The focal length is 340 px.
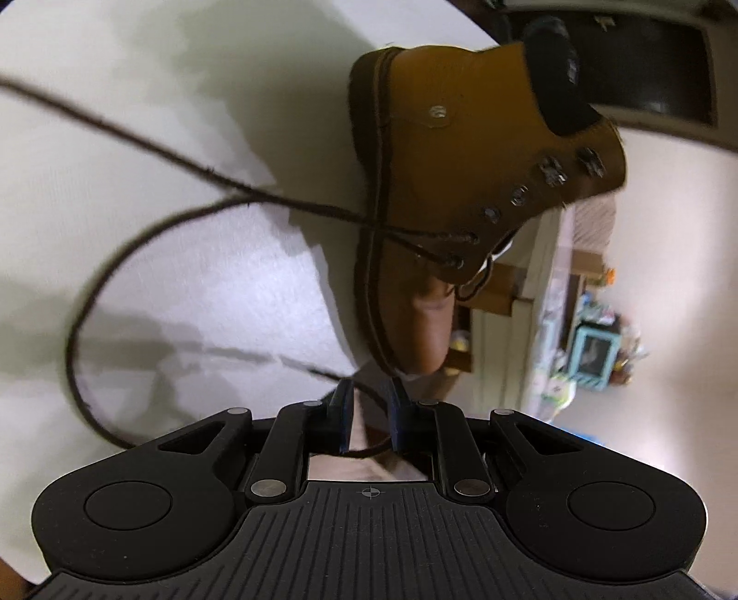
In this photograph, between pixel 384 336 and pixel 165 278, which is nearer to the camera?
pixel 165 278

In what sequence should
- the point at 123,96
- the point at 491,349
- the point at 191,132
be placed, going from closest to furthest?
the point at 123,96 < the point at 191,132 < the point at 491,349

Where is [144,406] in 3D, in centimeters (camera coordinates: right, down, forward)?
(-10.7, 4.8, 13.1)

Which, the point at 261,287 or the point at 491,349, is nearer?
the point at 261,287

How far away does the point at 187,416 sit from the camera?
0.153 m

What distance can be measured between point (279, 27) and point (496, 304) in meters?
0.640

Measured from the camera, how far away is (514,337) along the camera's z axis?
0.675 m

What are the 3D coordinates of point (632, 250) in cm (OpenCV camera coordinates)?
(148.3, -30.8, 151.3)

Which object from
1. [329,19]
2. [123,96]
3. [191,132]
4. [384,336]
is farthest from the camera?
[384,336]

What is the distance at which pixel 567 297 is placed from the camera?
1647mm

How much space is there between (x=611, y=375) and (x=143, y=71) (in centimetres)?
236.9

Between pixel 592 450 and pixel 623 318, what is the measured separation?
221.6 centimetres

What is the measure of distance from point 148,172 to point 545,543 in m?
0.170

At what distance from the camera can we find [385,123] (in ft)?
0.625

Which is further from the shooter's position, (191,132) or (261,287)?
(261,287)

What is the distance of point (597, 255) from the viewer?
5.167ft

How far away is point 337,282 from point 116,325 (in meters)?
0.146

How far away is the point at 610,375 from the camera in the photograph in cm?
172.4

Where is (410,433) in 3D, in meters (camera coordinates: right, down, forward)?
(0.011, 0.037, 0.093)

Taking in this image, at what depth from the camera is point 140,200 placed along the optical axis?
0.374 ft

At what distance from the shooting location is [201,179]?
0.447ft

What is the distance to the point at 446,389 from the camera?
87.82 inches

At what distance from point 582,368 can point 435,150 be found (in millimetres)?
2144
